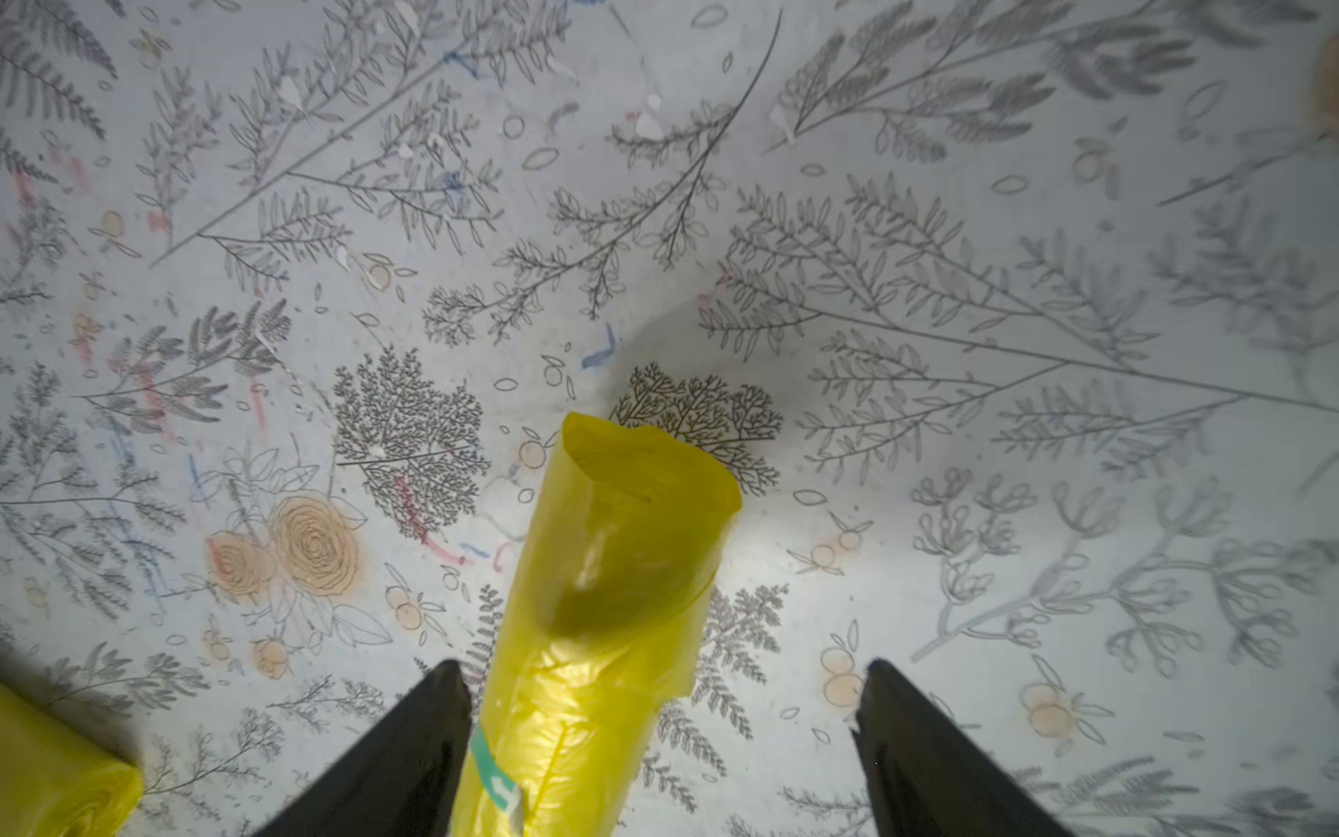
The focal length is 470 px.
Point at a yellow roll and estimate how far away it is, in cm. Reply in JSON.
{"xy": [616, 579], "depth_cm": 10.1}
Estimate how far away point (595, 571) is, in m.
0.101
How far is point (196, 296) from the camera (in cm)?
16.4
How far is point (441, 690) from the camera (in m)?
0.085
